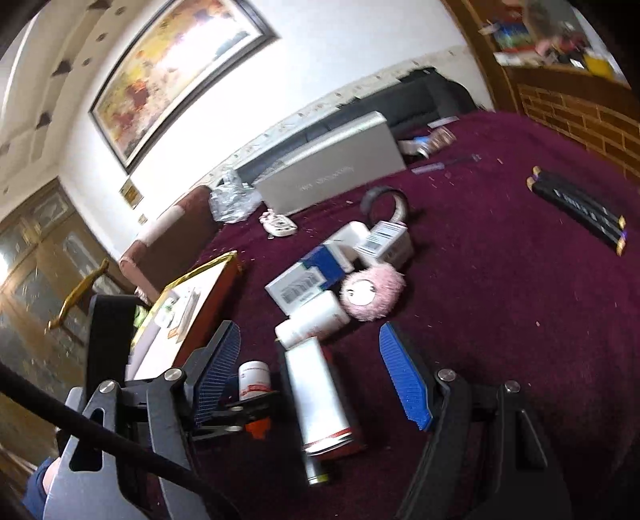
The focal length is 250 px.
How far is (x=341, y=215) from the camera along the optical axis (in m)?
0.398

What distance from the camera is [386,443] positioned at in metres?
0.119

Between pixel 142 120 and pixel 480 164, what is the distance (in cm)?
239.8

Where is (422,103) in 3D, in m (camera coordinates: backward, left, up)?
(-1.093, -0.666, 0.928)

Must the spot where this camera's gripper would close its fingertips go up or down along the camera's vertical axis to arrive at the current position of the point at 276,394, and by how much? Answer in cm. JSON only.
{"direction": "down", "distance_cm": 6.3}

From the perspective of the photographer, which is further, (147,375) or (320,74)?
(320,74)

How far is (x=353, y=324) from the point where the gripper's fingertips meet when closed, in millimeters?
99

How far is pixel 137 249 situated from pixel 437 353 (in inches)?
60.18

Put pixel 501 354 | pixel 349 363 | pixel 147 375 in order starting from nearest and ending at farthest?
pixel 501 354, pixel 349 363, pixel 147 375

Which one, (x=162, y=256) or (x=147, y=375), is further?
(x=162, y=256)

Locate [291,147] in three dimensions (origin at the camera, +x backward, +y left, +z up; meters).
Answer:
(-1.433, 0.104, 0.731)

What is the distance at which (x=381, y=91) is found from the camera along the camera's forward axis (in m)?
1.205

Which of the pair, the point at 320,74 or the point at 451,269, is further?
the point at 320,74

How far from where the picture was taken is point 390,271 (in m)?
0.209

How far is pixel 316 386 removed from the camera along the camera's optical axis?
0.498 ft

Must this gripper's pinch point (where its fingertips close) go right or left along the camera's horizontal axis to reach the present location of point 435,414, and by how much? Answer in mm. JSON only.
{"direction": "right", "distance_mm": 37}

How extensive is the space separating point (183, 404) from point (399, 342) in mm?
83

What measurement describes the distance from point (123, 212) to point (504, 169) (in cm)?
314.2

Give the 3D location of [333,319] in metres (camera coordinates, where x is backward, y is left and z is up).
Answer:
(-0.206, -0.022, -0.048)

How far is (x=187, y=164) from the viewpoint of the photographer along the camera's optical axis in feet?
5.903

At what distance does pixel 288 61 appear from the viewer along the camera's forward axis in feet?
4.010

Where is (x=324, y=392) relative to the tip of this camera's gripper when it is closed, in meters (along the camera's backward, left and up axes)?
(-0.015, -0.010, -0.048)

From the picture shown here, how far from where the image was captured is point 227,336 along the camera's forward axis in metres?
0.098

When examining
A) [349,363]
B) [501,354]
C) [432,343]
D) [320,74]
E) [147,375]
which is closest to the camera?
[501,354]

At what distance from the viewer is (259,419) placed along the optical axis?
0.473 feet

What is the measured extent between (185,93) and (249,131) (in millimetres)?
653

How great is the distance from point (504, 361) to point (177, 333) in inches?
16.94
